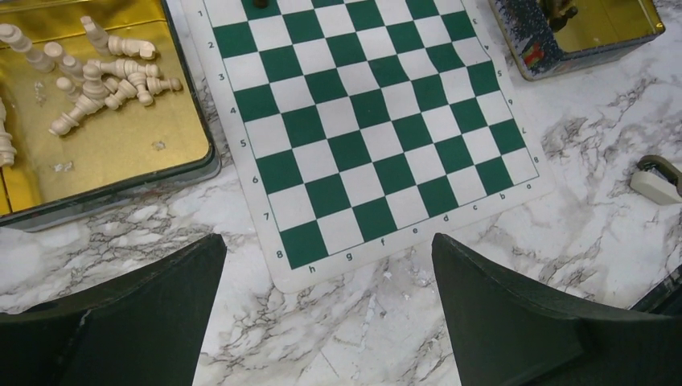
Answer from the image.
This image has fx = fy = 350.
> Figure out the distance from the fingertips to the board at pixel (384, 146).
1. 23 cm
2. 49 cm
1
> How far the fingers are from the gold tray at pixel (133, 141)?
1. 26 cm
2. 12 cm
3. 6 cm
1
